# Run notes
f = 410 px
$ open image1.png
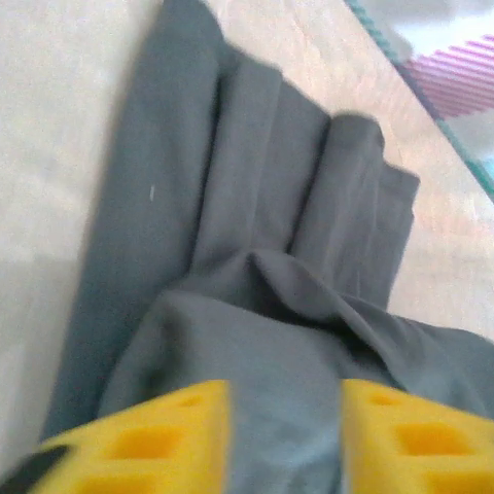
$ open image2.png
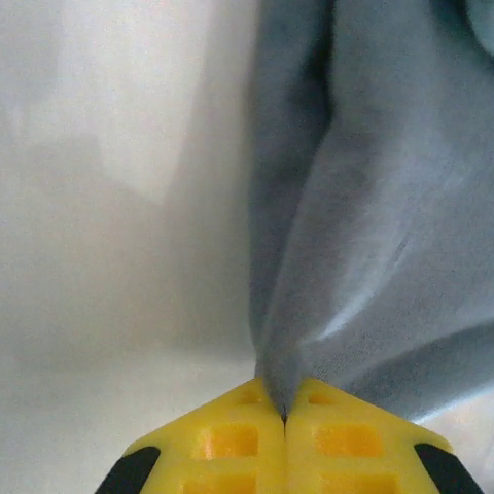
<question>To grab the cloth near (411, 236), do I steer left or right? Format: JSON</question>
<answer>{"answer": "right"}</answer>
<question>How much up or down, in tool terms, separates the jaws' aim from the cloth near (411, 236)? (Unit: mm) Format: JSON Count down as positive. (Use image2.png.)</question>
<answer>{"down_mm": -20}</answer>
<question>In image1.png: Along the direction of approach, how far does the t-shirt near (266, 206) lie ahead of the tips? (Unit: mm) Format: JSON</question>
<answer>{"answer_mm": 148}</answer>
